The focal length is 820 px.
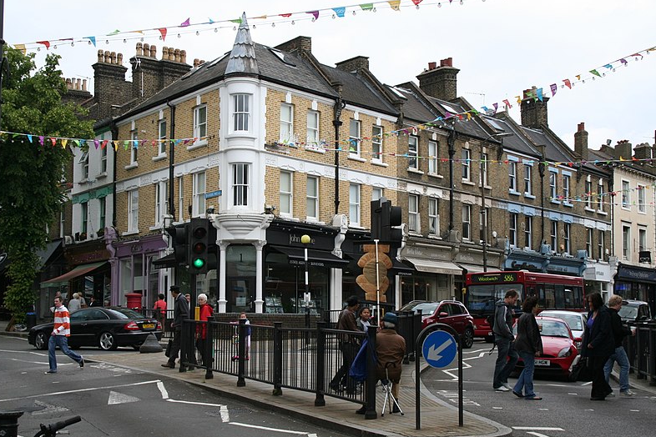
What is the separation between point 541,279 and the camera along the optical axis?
3297 cm

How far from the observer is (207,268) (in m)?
17.4

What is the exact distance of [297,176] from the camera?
3375 centimetres

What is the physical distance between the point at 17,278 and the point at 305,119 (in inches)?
560

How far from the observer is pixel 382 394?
1344 cm

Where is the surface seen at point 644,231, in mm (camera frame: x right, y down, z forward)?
(22176, 905, 57094)

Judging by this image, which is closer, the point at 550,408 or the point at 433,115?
the point at 550,408

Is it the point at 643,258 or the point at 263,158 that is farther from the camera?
the point at 643,258

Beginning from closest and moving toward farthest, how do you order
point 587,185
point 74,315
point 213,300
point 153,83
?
point 74,315 < point 213,300 < point 153,83 < point 587,185

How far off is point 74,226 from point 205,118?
13.1 m

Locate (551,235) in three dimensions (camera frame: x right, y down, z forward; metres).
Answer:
(13.30, 1.02, 48.59)

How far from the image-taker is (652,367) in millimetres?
16314

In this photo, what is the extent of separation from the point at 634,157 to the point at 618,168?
5051mm

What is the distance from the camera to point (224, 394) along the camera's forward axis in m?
14.0

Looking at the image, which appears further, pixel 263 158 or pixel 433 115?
pixel 433 115

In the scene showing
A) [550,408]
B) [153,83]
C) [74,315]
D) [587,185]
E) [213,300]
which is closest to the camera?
[550,408]

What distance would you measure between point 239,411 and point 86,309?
13432 millimetres

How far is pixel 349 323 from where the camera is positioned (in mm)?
13602

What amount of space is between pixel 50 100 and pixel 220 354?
22326 millimetres

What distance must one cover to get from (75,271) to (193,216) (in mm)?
10654

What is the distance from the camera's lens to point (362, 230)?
1419 inches

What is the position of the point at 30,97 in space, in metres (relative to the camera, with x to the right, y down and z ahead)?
(-12.50, -5.07, 34.25)

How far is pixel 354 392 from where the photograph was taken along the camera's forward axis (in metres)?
11.6
